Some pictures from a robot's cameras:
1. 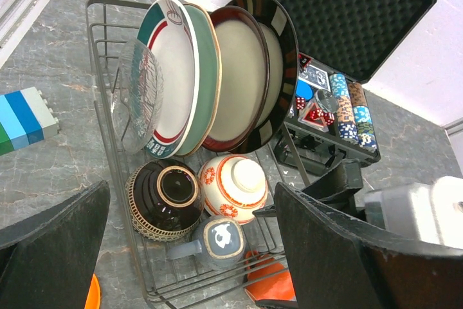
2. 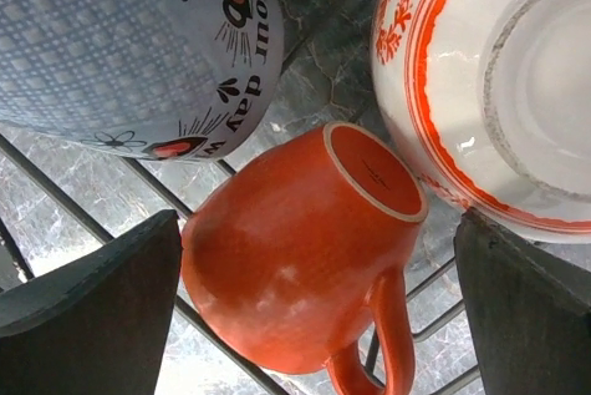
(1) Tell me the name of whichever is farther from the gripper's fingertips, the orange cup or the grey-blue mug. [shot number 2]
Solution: the grey-blue mug
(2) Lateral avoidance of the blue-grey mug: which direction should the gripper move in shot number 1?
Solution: left
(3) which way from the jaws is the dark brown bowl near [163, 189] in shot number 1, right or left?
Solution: left
